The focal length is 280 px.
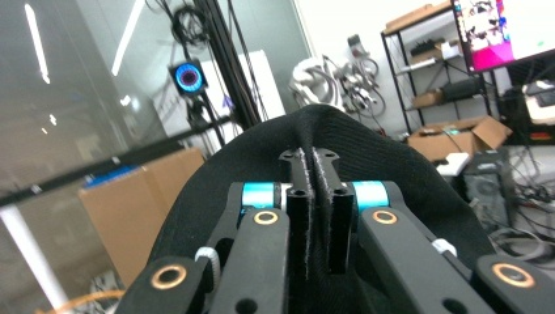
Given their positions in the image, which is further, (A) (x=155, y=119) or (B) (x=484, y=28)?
(A) (x=155, y=119)

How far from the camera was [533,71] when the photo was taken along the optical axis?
2135 mm

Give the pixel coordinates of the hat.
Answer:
[394,162]

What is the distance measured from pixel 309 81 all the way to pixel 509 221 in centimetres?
219.2

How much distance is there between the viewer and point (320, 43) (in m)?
3.465

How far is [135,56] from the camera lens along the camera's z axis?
7.981ft

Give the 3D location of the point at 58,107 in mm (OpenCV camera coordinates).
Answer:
(-1633, -371, 2106)

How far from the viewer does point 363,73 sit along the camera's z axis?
3.136m

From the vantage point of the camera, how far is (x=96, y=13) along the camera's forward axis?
226.8 cm

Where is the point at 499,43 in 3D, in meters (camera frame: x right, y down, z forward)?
(1.401, -0.716, 1.774)

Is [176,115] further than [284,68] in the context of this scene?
No

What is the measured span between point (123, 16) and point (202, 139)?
135.0 cm

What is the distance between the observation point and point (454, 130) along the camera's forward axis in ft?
7.388

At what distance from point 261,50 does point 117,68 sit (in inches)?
55.85

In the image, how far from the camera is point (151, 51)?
2507mm

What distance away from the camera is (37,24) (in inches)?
80.85

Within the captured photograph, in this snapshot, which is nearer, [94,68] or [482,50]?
[482,50]

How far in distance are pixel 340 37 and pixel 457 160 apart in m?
2.276
